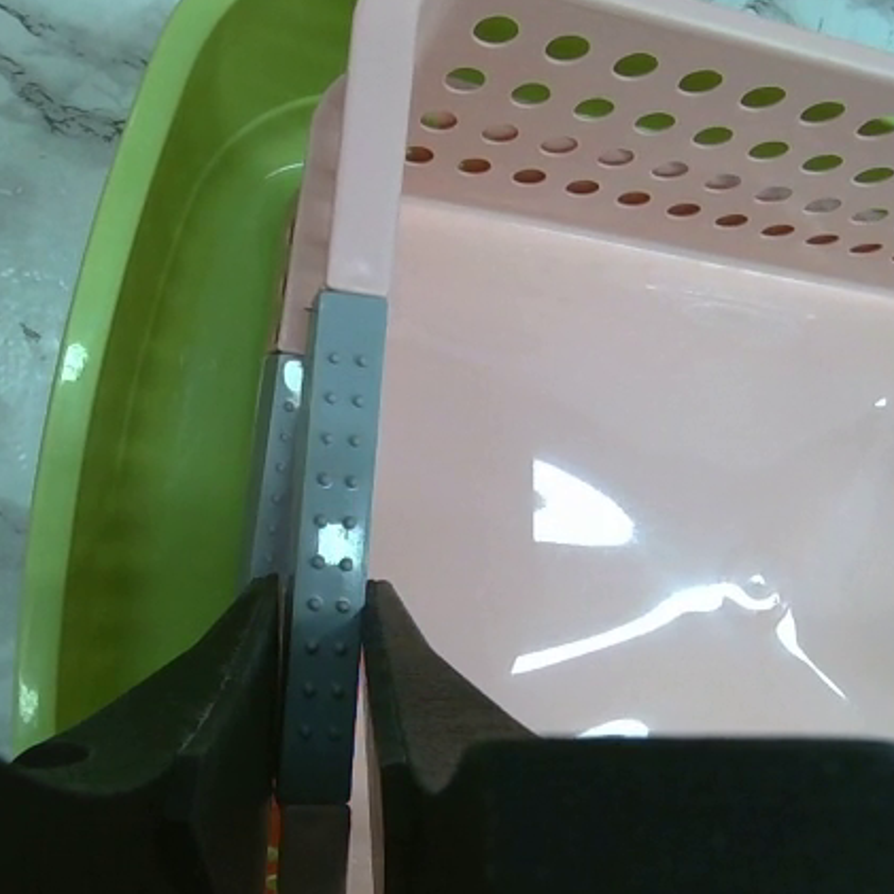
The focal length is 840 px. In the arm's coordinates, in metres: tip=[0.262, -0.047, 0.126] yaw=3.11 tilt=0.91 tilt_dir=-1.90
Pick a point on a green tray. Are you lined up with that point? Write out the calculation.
Green tray: pixel (147, 449)
Going straight down, the gripper lands at: (212, 551)
Gap right in the image ≈ -0.019 m
Gap up in the image ≈ 0.029 m
Image right, in the arm's axes = (cos(yaw), sin(yaw)) = (cos(3.11), sin(3.11)) = (-1.000, 0.032)
Image up, in the arm's axes = (-sin(yaw), cos(yaw)) = (-0.032, -1.000)
Move = gap right × image right + gap up × image up = -0.019 × (-1.000, 0.032) + 0.029 × (-0.032, -1.000) = (0.018, -0.030) m
Target = tip + move = (0.262, -0.047) + (0.018, -0.030) = (0.280, -0.077) m
Distance to move = √(0.018² + (-0.030)²) = 0.035 m
Lined up (within 0.02 m)? 0.035 ≥ 0.02, so no
